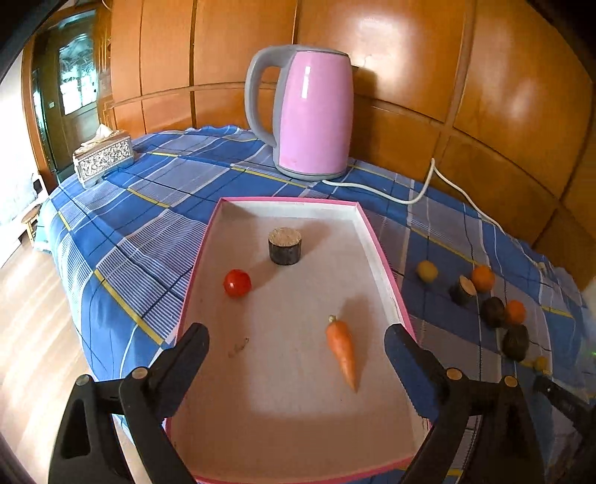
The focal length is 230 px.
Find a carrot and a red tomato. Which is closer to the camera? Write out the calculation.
Carrot: pixel (338, 333), depth ≈ 17.2 cm
Red tomato: pixel (237, 283), depth ≈ 19.8 cm
Compare the depths: 17.2 < 19.8
Answer: carrot
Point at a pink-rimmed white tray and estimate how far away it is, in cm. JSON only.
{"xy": [268, 410], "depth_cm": 14.1}
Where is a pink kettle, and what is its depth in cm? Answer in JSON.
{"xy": [313, 105], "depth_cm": 29.3}
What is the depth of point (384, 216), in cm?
32.7
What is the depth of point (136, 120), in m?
0.722
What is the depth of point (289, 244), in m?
0.226
